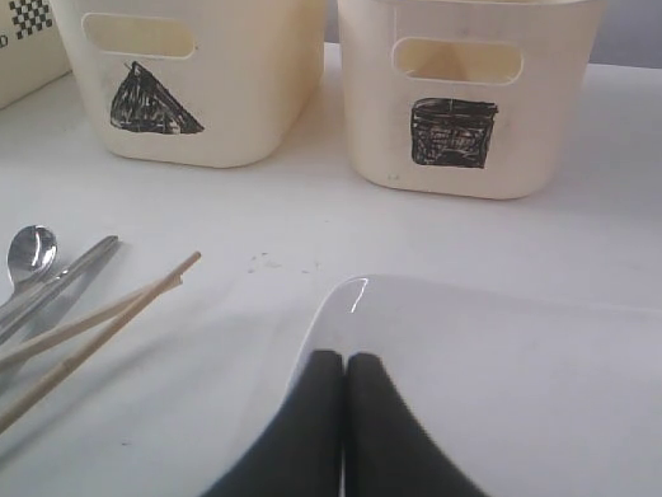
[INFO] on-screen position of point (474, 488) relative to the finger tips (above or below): below
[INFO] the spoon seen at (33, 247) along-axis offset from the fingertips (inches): 11
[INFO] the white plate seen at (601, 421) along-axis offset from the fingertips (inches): 6
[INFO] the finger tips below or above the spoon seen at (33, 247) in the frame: below
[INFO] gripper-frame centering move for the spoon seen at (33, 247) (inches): left: 8; down: 3
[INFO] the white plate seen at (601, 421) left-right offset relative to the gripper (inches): right: 5
